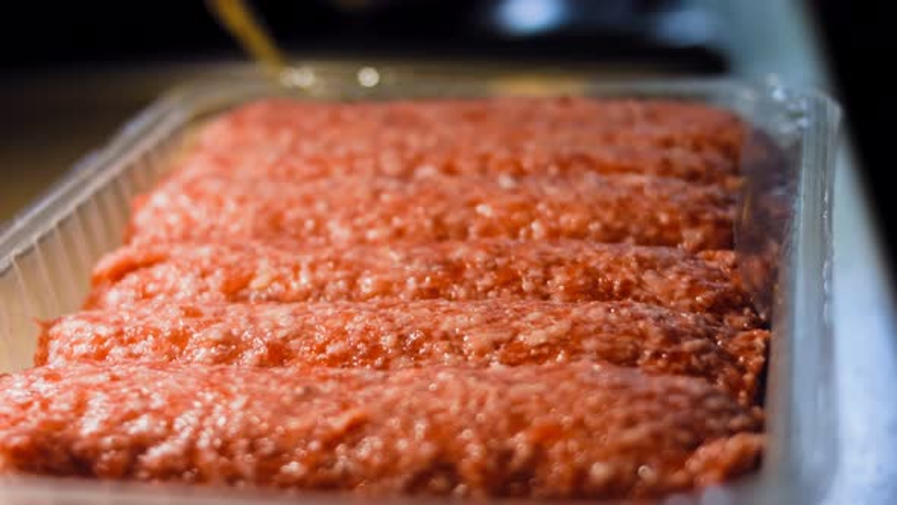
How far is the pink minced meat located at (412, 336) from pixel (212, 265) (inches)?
1.9 in.

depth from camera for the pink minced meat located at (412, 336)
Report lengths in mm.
233 mm.

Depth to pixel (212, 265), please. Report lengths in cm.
26.2 cm.

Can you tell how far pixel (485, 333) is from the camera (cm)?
23.1 cm.

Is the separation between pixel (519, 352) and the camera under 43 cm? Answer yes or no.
Yes.

